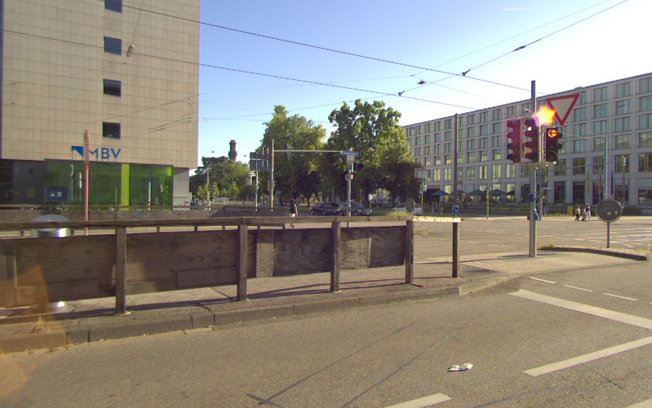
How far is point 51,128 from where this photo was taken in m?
33.9

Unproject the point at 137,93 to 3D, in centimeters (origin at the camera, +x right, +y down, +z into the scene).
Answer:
(-1566, -886, 3681)

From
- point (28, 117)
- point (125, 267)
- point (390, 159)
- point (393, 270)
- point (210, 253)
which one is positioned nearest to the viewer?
point (125, 267)

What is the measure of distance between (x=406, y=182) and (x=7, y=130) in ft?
143

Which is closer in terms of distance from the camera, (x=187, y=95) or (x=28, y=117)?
(x=28, y=117)

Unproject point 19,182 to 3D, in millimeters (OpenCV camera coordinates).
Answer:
(-22904, -1550, 33272)

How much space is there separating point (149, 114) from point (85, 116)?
480 centimetres

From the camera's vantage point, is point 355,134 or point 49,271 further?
point 355,134

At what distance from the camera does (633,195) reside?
75.3 meters

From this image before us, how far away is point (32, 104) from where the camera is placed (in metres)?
33.3

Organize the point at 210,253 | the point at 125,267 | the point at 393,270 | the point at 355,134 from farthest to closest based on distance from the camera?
1. the point at 355,134
2. the point at 393,270
3. the point at 210,253
4. the point at 125,267

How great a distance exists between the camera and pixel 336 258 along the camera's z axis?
6.57 metres

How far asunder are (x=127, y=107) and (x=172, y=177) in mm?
6617

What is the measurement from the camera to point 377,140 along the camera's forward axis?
68.3m

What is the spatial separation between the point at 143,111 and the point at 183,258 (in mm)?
35326

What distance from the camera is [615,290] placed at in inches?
290

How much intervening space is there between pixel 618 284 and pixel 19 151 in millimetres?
37955

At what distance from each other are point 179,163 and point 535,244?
31704 mm

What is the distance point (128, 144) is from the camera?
1440 inches

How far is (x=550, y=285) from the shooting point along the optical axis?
299 inches

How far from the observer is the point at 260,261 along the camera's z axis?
234 inches

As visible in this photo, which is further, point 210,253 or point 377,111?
point 377,111

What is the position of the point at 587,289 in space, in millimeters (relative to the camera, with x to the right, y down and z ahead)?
(4399, 1381, 7373)
